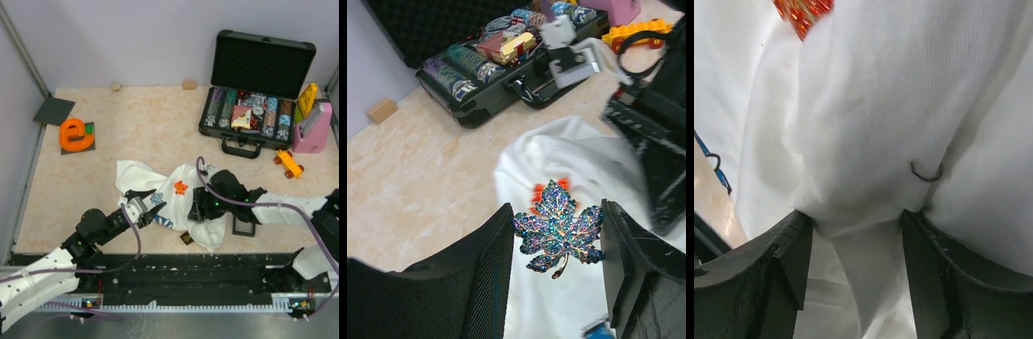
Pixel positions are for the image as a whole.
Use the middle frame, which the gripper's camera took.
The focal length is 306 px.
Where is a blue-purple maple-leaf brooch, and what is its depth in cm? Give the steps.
Location: (560, 229)
Endpoints: (523, 241), (600, 210)
Size in pixels = √((600 − 523)² + (241 − 210)²) = 83 px
Actual size ≈ 3.7 cm
Distance from the camera = focal length × actual size / size in pixels = 306 × 3.7 / 83 = 13.6 cm
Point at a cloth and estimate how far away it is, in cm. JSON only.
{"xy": [589, 155], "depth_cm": 33.2}
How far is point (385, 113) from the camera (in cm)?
60.8
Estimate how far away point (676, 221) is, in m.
0.257
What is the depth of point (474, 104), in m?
0.472
